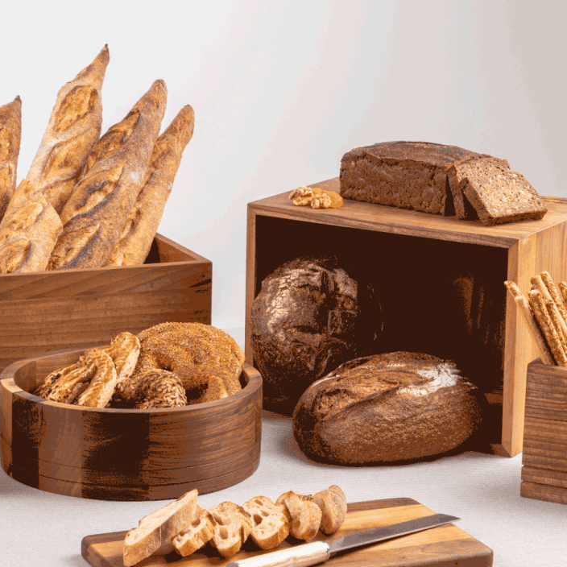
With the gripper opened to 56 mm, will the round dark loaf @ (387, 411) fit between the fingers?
nope
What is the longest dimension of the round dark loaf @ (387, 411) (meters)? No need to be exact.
around 0.24 m
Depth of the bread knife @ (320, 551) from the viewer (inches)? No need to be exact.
around 61 in
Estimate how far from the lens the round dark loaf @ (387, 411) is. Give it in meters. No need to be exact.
around 1.88 m
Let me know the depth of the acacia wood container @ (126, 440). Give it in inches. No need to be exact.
around 68 in
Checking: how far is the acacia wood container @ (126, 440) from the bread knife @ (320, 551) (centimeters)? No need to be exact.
around 29 cm
